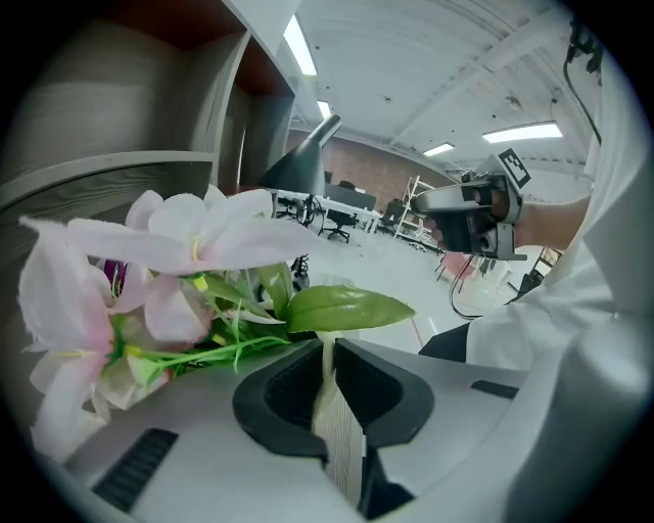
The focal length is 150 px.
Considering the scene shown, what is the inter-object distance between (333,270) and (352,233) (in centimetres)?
166.9

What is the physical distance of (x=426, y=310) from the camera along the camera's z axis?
176.1 cm

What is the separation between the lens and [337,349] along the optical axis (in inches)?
3.82

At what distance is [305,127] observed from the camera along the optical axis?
3581 mm

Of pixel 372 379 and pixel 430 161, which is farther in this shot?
pixel 430 161

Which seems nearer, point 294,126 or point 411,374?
point 411,374

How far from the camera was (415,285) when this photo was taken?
7.255 feet

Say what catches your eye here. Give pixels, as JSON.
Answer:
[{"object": "blossoms", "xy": [169, 269]}, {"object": "green leaf", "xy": [347, 307]}]

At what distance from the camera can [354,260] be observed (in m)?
2.42

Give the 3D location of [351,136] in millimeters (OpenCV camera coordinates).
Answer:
(672, -3704, 3741)

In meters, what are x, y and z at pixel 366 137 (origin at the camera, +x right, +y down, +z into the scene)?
(1.115, -3.660, 3.695)

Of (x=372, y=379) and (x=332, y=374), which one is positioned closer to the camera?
(x=372, y=379)

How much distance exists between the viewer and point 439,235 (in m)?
0.20

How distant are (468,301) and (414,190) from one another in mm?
3145

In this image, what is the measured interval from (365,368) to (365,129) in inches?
193.39

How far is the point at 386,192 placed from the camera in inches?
168.78

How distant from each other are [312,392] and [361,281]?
1.96 metres

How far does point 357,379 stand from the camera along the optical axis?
0.253ft
